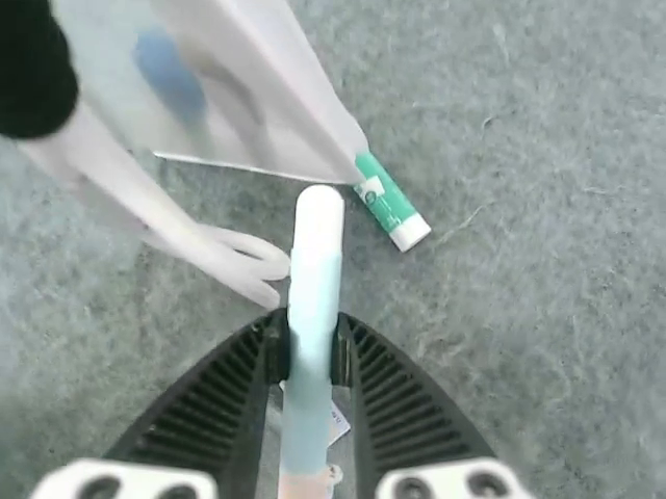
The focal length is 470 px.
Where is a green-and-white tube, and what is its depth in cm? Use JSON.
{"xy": [387, 203], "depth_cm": 25.0}
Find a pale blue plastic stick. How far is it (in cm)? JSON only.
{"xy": [314, 244], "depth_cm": 12.5}
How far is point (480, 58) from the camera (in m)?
0.31
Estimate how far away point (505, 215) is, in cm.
27.4
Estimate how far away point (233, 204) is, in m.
0.26
